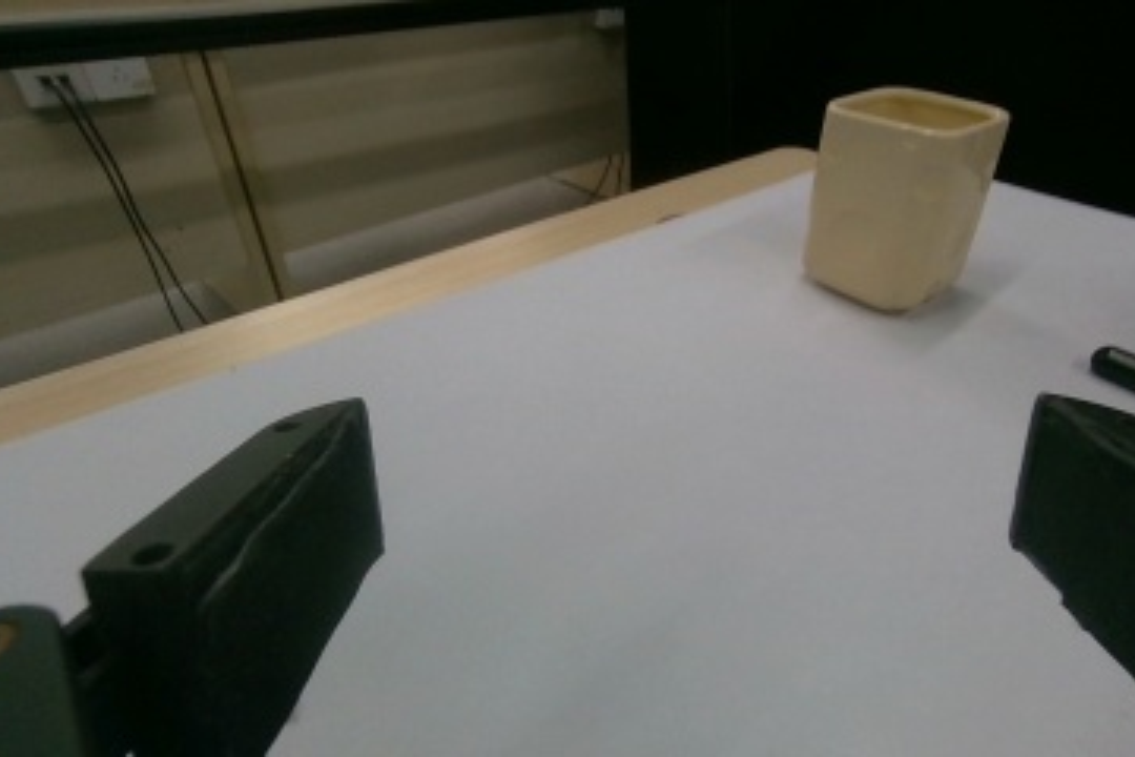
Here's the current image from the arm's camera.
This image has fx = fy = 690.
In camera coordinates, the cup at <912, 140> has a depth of 350 millimeters.
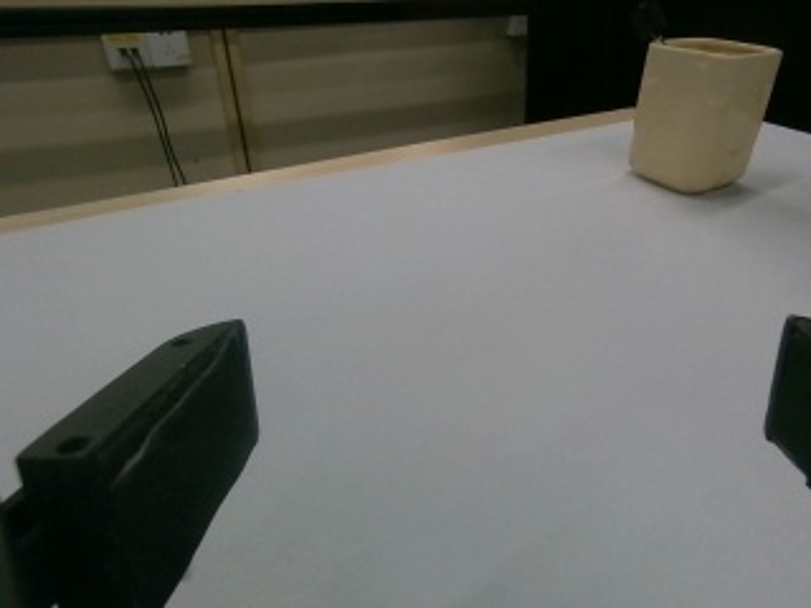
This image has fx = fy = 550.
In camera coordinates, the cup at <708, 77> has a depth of 405 millimeters.
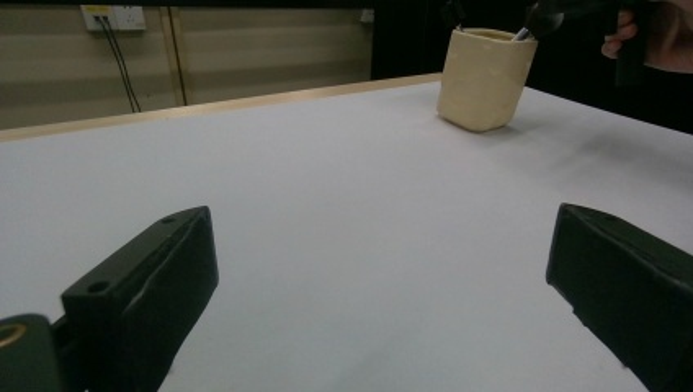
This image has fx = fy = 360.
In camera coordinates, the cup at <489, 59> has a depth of 394 millimeters.
